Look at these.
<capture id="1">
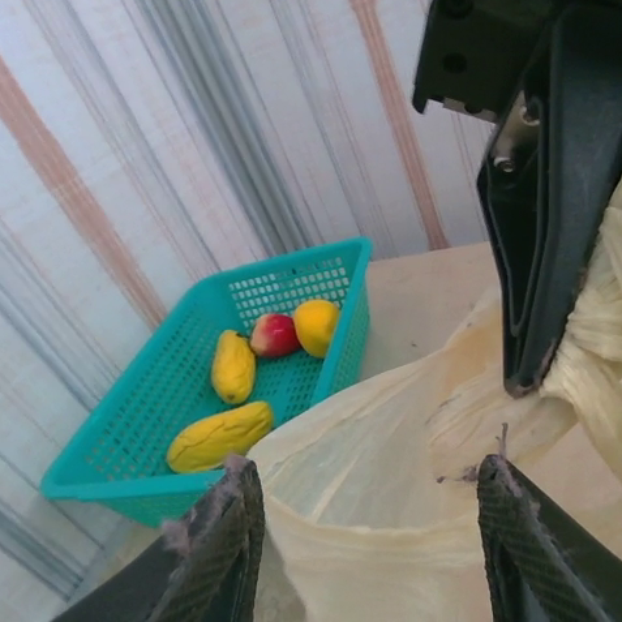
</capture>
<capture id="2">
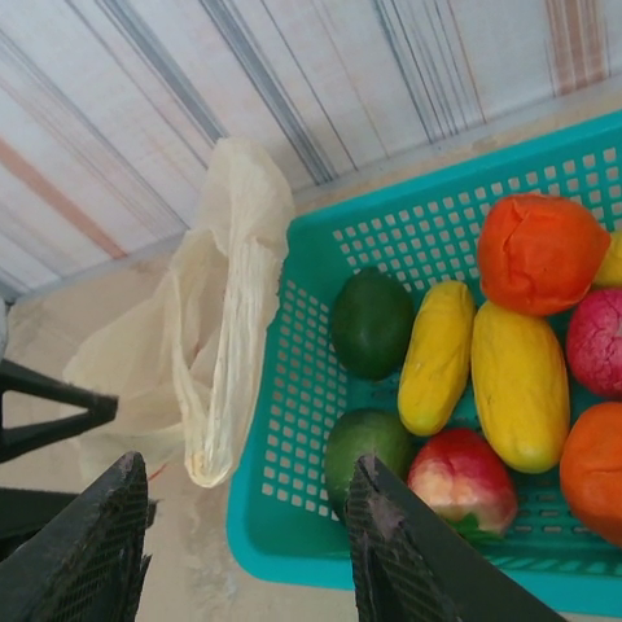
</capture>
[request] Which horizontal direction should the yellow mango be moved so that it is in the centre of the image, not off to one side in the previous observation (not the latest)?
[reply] right
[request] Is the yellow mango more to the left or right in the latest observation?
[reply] right
